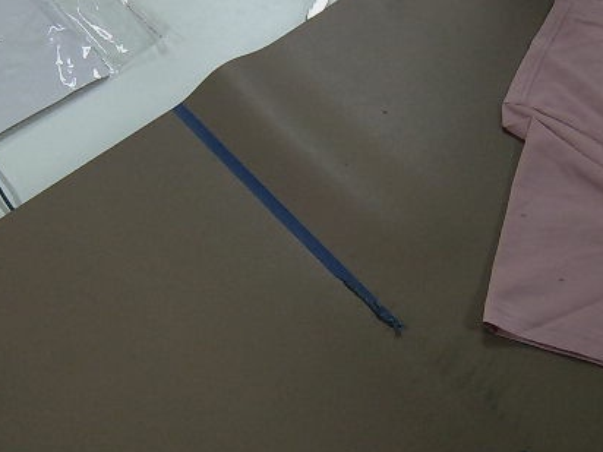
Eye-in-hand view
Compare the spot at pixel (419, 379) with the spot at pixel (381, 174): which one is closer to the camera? the spot at pixel (419, 379)
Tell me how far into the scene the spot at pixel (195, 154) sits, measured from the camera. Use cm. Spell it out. fifty-two centimetres
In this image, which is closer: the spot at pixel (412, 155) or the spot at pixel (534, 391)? the spot at pixel (534, 391)
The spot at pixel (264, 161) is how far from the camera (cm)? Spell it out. fifty-two centimetres
